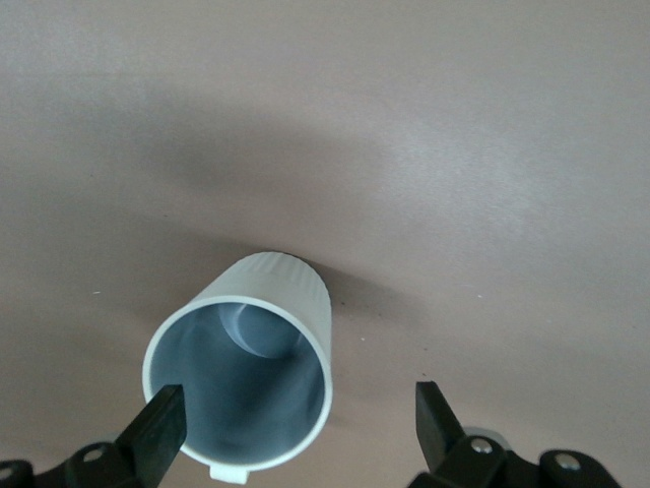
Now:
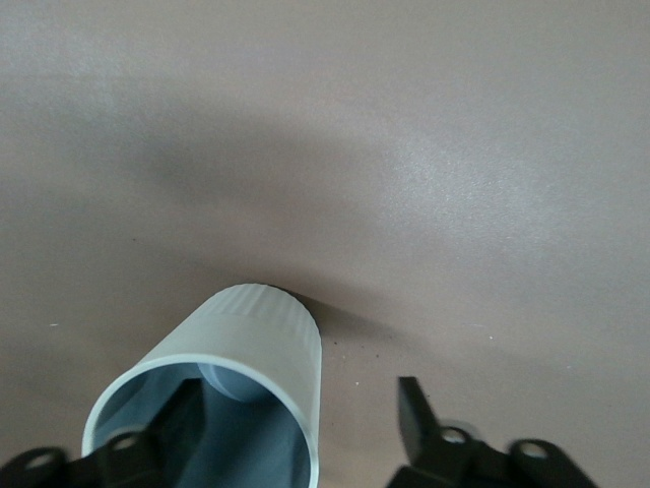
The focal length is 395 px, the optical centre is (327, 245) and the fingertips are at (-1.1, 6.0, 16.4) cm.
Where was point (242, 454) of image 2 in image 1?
[264, 394]
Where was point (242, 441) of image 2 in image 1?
[263, 385]
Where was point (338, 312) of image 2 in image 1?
[345, 276]
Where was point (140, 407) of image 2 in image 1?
[179, 358]
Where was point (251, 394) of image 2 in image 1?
[270, 350]
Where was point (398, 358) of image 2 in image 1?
[399, 317]
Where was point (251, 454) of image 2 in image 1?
[271, 394]
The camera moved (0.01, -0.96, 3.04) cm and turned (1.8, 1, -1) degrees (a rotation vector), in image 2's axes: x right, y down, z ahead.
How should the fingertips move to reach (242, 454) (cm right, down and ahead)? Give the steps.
Same point in image 1: (264, 394)
Lens distortion: small
With the camera's turn undone = (264, 394) rotated by (-1.8, -1, 1) degrees = (253, 408)
Disparity in y = 408 - 454 = -46 px
Pixels from centre = 408 - 245 = 163 px
Depth = (focal length · move down - pixels from centre · move ahead) / disparity = (395 · (-0.96) - 163 · 3.04) / (-46) = (-379.2 - 495.52) / (-46) = -874.72 / (-46) = 19.0 cm
Right of the camera ≈ -4.2 cm
Down from the camera ≈ 10.2 cm
From the fingertips = (right, down, depth) - fingertips = (-4.2, 10.2, 19.0) - (-1.1, 6.0, 16.4) = (-3.1, 4.2, 2.6) cm
Between the fingers? no
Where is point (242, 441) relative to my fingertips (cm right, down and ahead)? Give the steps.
Same point in image 1: (263, 385)
Lens distortion: small
With the camera's turn undone = (263, 385) rotated by (-1.8, -1, 1) degrees = (253, 398)
Disparity in y = 398 - 441 = -43 px
Pixels from centre = 398 - 245 = 153 px
Depth = (focal length · move down - pixels from centre · move ahead) / disparity = (395 · (-0.96) - 153 · 3.04) / (-43) = (-379.2 - 465.12) / (-43) = -844.32 / (-43) = 19.6 cm
Right of the camera = (x - centre x) · depth / focal length = (242 - 327) · 19.6 / 395 = -4.2 cm
Down from the camera = (y - centre y) · depth / focal length = (441 - 245) · 19.6 / 395 = 9.7 cm
From the fingertips = (right, down, depth) - fingertips = (-4.2, 9.7, 19.6) - (-1.1, 6.0, 16.4) = (-3.1, 3.7, 3.2) cm
Between the fingers? no
